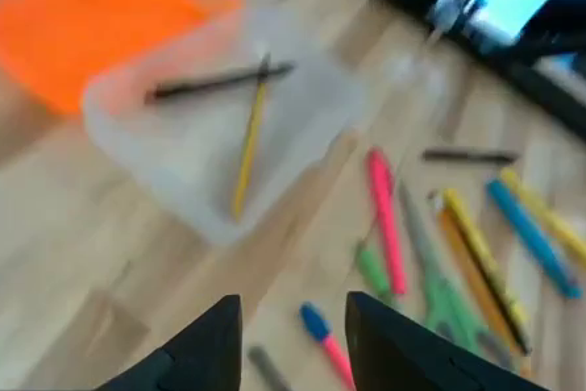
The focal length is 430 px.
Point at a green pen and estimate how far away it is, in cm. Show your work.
Position in the image: (369, 263)
Opposite edges: (357, 246), (397, 306)
Apparent size = sqrt((397 - 357)^2 + (306 - 246)^2) = 72 px
Real size ≈ 5.3 cm
Distance from the camera = focal length * real size / apparent size = 430 * 5.3 / 72 = 31.7 cm
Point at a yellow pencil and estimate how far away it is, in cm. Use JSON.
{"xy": [556, 227], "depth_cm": 44.3}
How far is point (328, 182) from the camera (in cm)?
35.1
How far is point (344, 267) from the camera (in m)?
0.31
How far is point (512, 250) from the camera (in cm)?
40.2
